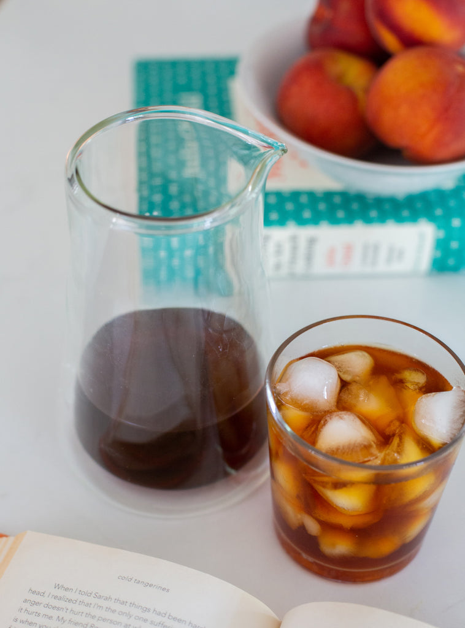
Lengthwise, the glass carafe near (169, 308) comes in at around 7 inches.
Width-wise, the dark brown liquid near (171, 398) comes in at 3 inches.
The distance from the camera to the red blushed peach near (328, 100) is 24 inches.
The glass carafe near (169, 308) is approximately 4 inches in width.
